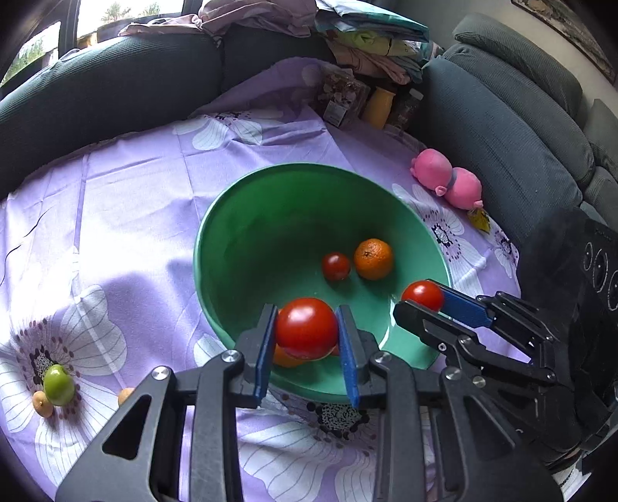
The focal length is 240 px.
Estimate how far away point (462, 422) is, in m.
0.04
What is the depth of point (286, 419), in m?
0.13
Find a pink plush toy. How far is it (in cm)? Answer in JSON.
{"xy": [448, 182], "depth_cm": 41.9}
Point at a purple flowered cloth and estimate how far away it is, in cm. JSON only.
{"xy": [128, 201], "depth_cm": 22.5}
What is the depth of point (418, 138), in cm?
57.5
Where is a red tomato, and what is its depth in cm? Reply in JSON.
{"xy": [307, 328], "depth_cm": 10.1}
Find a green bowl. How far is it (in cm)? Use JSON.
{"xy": [247, 216], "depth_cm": 21.3}
